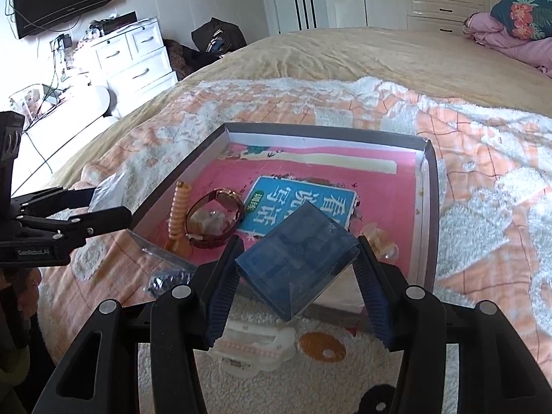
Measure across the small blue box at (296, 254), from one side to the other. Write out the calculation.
Actual size ≈ 3.1 cm
Edge pixels: (272, 229), (326, 287)
Apparent size = sqrt((326 - 272)^2 + (287 - 229)^2) = 79 px
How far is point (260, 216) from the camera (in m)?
0.279
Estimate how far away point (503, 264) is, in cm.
17.5
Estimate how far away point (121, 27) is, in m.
1.140
